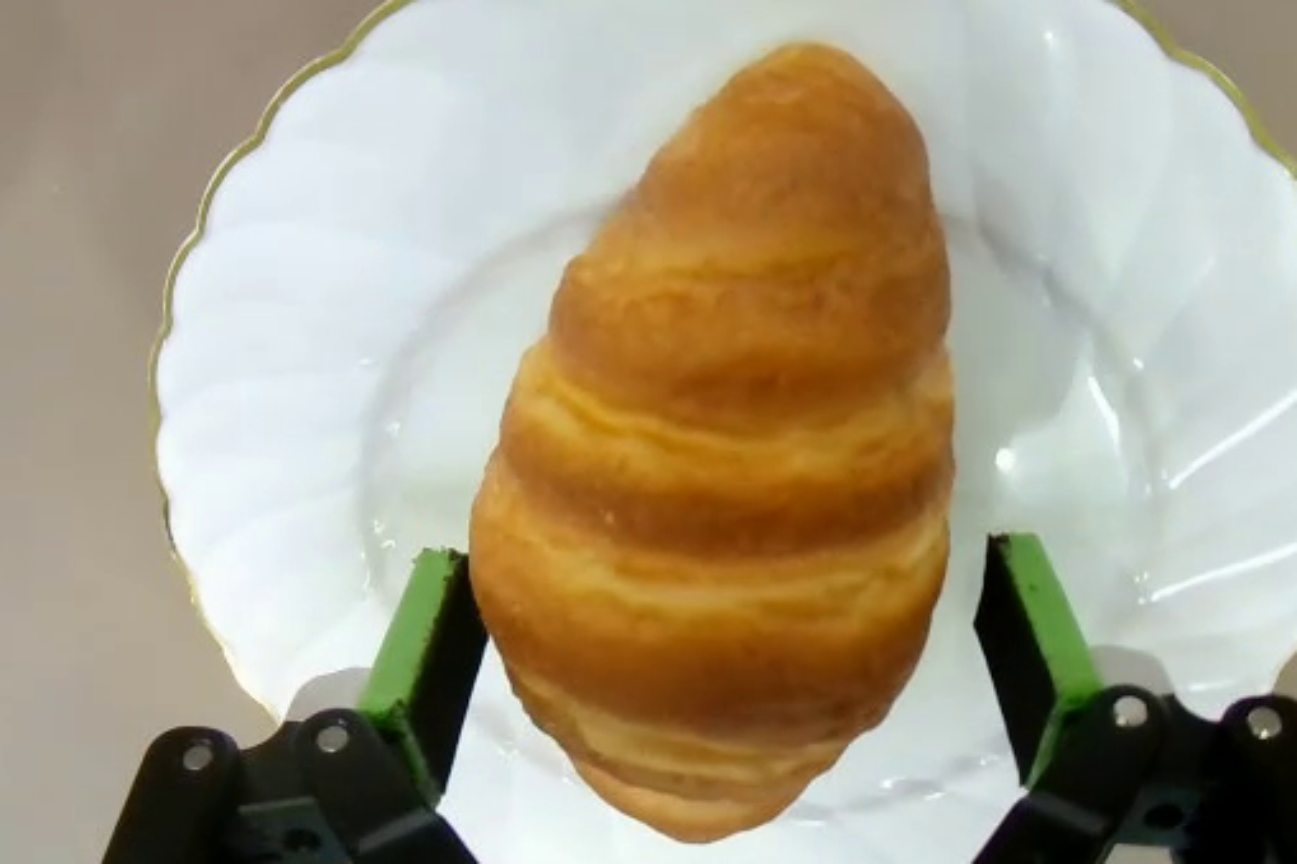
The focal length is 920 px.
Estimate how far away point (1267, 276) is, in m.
0.120
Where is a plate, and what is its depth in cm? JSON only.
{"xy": [1158, 352], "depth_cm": 13.1}
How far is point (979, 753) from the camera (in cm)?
17.4
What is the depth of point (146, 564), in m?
0.182
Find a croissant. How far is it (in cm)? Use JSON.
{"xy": [717, 493], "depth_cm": 10.6}
